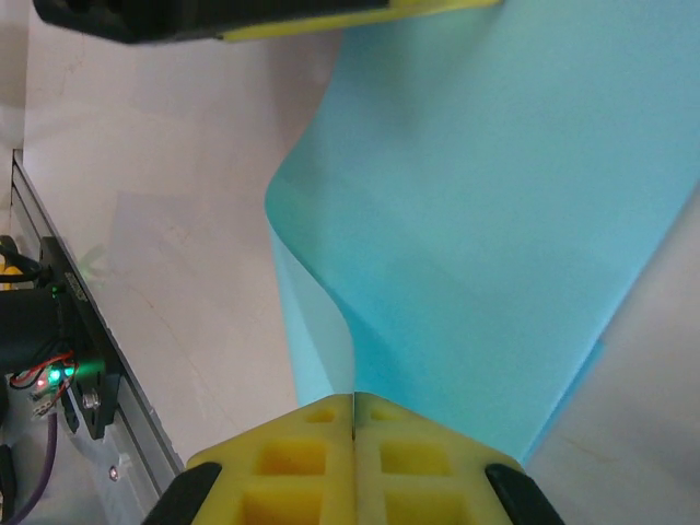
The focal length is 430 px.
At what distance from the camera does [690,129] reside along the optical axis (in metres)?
0.071

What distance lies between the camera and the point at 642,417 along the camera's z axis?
0.255 feet

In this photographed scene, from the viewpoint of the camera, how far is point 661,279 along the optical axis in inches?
2.95

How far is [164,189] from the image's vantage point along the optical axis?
220mm

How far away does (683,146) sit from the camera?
0.072 m

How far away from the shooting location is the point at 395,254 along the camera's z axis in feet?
0.381

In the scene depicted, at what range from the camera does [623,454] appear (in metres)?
0.080

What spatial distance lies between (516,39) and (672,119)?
35 mm

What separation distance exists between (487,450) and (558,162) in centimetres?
5.7

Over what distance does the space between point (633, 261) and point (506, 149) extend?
0.034 meters

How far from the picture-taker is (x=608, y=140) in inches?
3.13

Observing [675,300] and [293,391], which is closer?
[675,300]

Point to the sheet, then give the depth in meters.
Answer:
(514, 219), 0.093 meters

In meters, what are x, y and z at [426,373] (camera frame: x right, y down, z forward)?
(0.020, 0.029, 0.111)

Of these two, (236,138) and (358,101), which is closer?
(358,101)

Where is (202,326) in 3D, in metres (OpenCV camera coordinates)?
(-0.066, 0.029, 0.196)

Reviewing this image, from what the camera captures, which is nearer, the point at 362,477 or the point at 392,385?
the point at 362,477

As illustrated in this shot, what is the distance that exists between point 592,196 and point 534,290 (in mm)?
22
